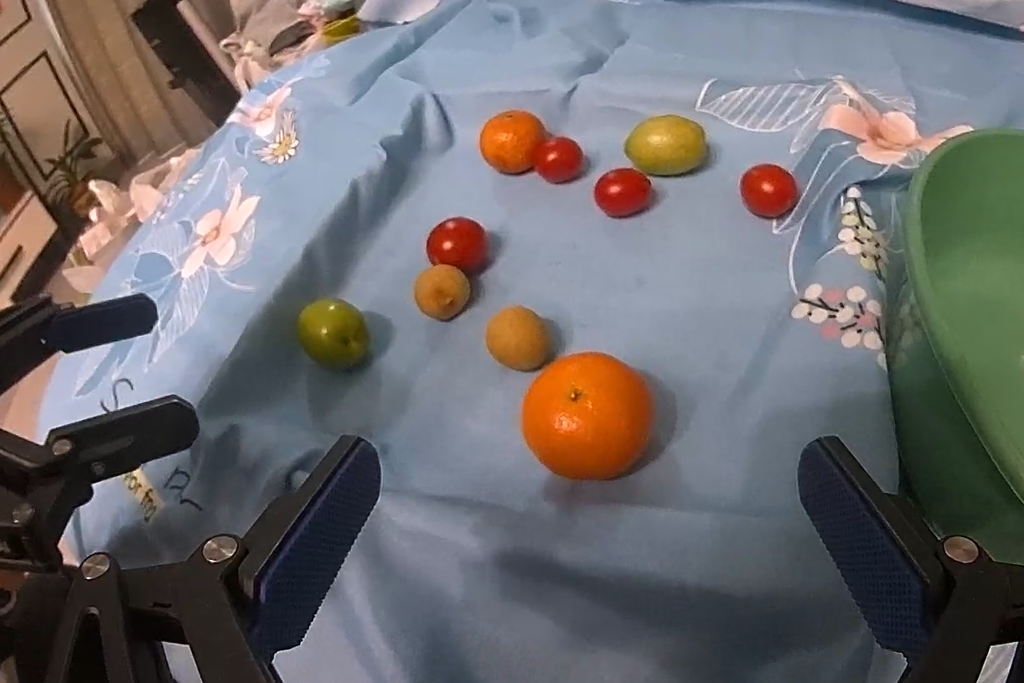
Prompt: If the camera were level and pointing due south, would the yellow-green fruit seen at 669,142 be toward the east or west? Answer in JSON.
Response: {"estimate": "west"}

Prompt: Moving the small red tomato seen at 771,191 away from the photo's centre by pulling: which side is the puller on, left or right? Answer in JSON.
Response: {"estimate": "right"}

